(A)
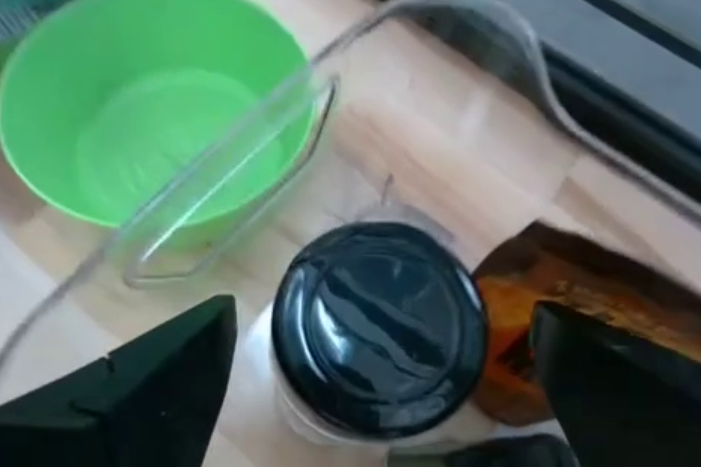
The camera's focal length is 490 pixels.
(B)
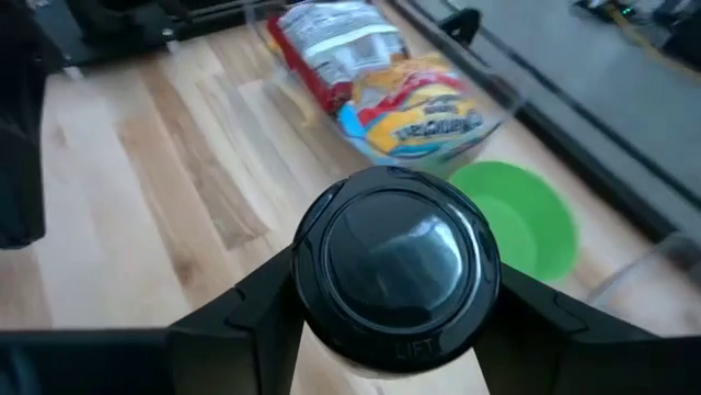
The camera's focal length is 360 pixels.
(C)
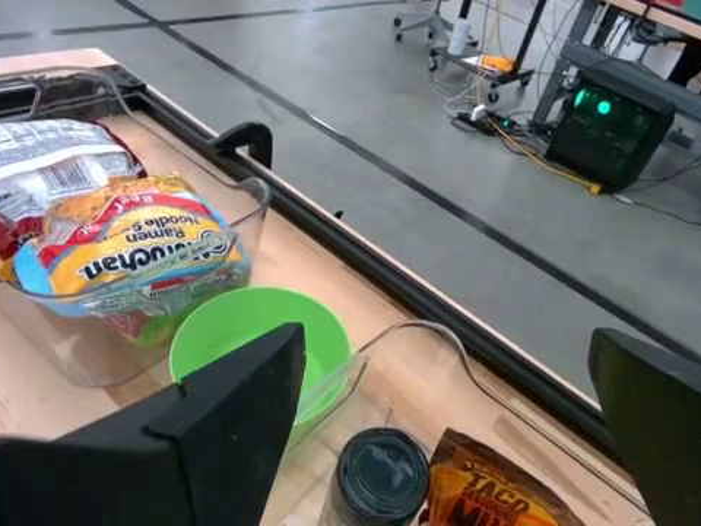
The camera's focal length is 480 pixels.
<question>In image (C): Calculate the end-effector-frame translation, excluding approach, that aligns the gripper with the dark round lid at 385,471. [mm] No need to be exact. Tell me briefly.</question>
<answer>Go 21 millimetres to the left and 112 millimetres down.</answer>
